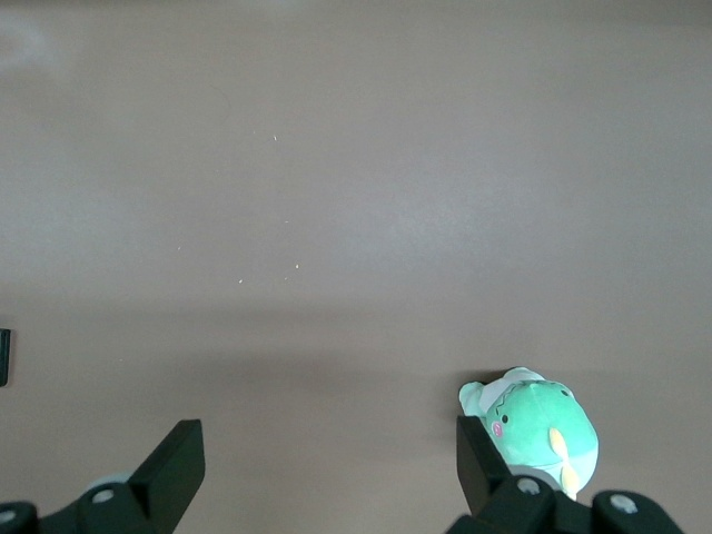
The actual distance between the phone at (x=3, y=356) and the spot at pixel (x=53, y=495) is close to 21.4 cm.
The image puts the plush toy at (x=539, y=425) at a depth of 41.3 cm.
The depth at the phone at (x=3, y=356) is 61.0 cm.
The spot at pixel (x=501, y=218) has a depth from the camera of 58.6 cm.
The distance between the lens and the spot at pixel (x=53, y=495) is 62.0 cm.
